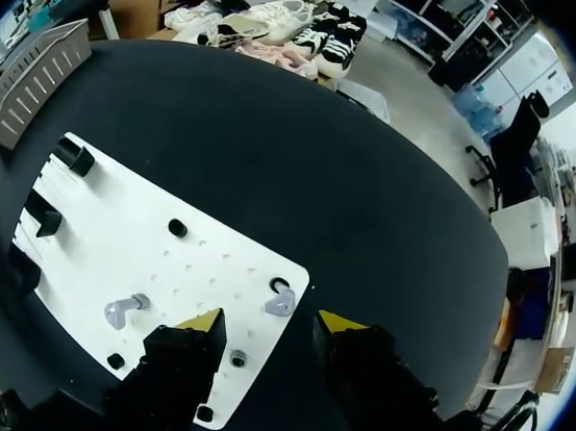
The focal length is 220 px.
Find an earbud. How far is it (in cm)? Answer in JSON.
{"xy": [280, 302], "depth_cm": 11.9}
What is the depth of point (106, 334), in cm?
12.5
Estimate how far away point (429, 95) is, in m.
1.424
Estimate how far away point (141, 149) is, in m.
0.165
